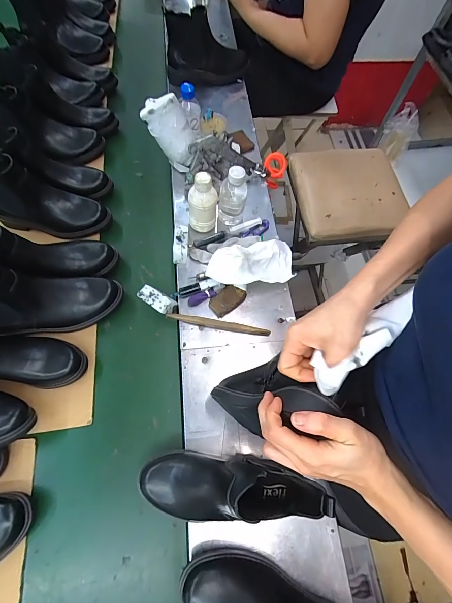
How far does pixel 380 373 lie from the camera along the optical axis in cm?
32.0

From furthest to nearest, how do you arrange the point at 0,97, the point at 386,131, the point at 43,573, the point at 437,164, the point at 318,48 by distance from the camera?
the point at 437,164 > the point at 386,131 > the point at 318,48 > the point at 0,97 > the point at 43,573

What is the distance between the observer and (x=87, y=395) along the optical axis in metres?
0.549

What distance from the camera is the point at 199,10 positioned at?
77.8 cm

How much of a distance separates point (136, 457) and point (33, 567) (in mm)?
199

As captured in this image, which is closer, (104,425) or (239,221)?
(104,425)

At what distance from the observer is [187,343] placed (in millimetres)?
566

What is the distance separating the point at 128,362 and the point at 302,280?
1.122 metres

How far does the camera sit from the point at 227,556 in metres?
0.422

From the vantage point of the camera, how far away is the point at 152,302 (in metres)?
0.572

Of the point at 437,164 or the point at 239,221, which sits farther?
the point at 437,164

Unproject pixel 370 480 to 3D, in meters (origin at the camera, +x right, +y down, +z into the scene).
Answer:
(0.140, 0.173, 0.290)

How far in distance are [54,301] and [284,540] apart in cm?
56.2

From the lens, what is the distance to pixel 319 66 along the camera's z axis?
914 mm

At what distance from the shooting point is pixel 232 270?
563 millimetres

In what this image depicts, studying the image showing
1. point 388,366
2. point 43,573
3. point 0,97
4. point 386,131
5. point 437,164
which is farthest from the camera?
point 437,164

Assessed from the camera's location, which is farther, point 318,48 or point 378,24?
point 378,24

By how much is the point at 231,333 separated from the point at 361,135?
221.9 centimetres

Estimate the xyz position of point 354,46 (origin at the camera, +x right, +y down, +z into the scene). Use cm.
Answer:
(40.2, -79.9, 94.1)

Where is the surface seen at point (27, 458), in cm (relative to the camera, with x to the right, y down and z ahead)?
(-33.6, 26.6, 50.8)

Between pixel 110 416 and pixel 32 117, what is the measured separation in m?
0.685

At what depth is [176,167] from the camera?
2.400 feet

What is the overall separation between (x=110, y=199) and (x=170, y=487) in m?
0.628
